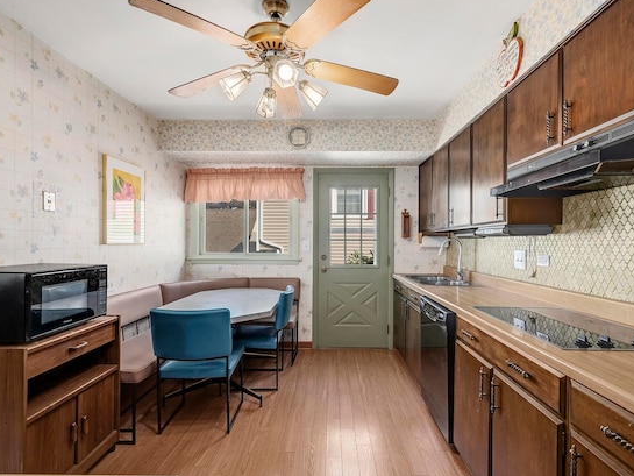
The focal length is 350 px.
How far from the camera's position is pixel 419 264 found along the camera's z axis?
419 cm

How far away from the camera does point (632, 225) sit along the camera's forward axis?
1.62m

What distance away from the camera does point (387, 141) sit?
3615 mm

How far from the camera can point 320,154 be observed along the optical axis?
3714 millimetres

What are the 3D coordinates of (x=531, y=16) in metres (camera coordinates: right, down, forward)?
(1.14, -1.17, 1.87)

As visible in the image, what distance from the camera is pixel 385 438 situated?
2257mm

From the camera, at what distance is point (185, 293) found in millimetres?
3724

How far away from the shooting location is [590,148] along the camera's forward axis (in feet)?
4.23

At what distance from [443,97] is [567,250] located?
5.58ft

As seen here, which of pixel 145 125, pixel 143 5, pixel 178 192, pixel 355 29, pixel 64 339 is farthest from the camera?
pixel 178 192

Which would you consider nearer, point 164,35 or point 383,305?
point 164,35

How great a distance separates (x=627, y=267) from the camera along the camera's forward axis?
163 centimetres

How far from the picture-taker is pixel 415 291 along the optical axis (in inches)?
118

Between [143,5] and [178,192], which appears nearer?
[143,5]

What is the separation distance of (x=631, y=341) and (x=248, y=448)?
6.70ft

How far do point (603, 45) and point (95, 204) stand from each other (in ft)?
10.4

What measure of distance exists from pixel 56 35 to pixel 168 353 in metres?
2.08

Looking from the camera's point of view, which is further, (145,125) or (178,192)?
(178,192)

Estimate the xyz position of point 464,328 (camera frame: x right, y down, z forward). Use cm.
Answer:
(83, 51, 194)

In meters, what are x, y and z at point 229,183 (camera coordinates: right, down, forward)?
(-1.03, -0.64, 4.21)

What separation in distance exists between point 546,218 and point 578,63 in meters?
0.94

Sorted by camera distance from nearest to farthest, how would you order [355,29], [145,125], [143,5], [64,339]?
[143,5], [64,339], [355,29], [145,125]

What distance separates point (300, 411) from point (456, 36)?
9.06ft
